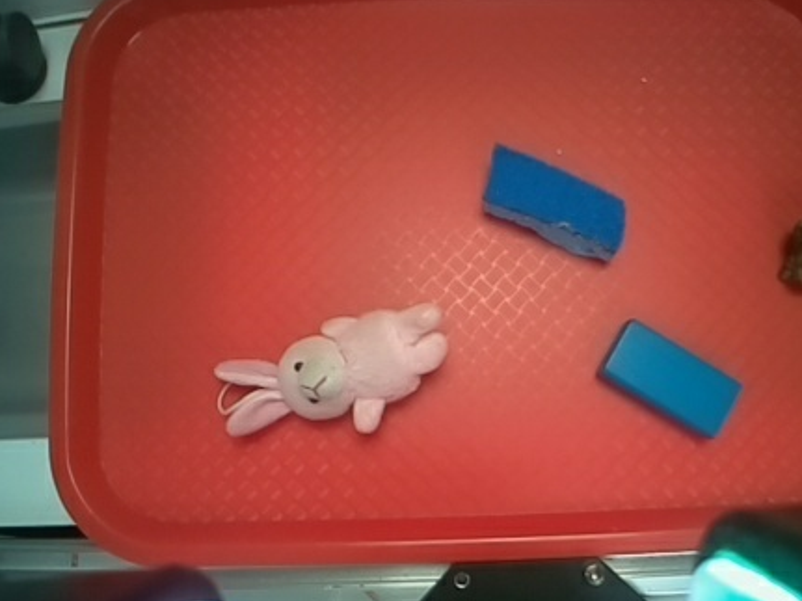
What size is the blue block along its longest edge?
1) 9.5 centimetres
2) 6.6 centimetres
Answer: 2
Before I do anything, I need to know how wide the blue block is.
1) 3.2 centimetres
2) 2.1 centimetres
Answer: 1
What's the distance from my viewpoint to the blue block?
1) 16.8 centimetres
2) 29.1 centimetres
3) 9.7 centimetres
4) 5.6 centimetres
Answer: 2
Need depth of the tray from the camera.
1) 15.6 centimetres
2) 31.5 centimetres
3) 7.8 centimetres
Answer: 2
